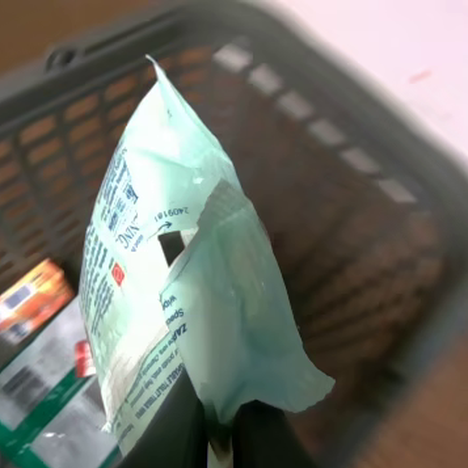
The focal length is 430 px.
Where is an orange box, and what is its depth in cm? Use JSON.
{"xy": [20, 310], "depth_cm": 39.7}
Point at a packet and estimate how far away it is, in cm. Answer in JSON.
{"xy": [34, 410], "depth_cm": 39.8}
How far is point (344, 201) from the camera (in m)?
0.373
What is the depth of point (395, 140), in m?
0.307
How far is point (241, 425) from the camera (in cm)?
6.7
